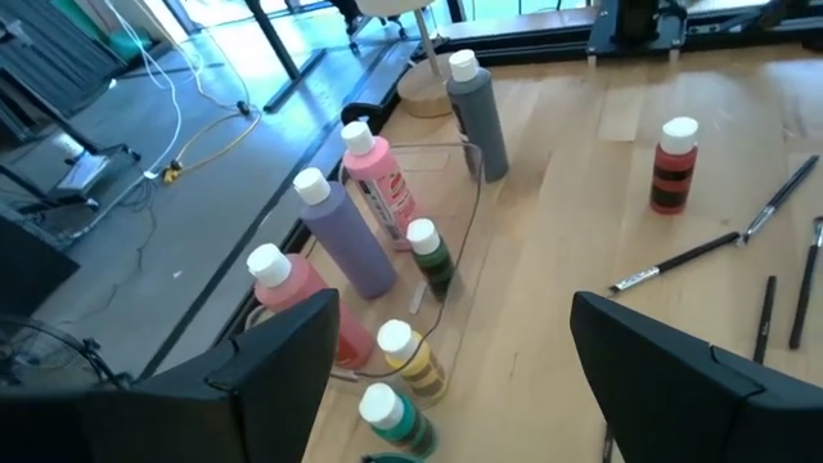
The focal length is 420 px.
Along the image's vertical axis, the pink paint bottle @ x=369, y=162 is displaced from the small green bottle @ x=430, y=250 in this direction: up.
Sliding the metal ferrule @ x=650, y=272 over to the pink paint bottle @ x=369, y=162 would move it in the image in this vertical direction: up.
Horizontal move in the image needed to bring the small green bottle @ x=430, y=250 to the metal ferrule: right.
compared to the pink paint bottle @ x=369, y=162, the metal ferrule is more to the right in this shot.
